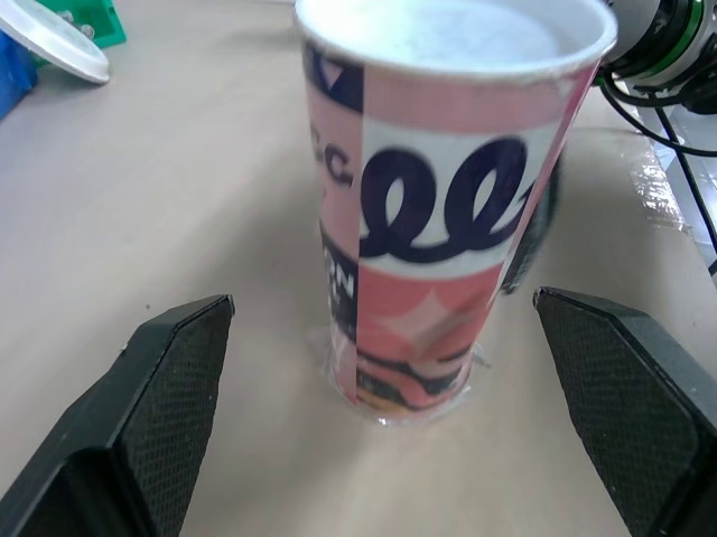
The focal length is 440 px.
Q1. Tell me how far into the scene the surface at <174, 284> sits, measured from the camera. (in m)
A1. 0.229

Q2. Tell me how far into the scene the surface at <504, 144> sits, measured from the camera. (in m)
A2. 0.086

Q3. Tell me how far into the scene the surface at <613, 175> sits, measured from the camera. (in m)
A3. 0.317

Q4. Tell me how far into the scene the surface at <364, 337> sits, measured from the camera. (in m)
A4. 0.136

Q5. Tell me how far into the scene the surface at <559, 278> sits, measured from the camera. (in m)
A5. 0.236

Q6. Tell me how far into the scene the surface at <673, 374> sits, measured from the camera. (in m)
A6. 0.062

